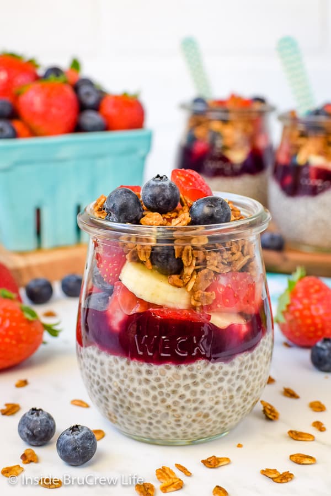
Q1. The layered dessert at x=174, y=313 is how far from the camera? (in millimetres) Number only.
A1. 390

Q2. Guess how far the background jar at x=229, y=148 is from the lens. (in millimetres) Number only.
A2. 645

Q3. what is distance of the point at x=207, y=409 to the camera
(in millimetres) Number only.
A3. 402

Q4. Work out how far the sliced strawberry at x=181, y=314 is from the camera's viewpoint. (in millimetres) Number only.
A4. 391

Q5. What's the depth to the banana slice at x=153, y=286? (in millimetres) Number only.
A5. 389

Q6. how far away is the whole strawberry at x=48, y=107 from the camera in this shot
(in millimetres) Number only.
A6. 594

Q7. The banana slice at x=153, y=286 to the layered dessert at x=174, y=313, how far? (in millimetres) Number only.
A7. 13

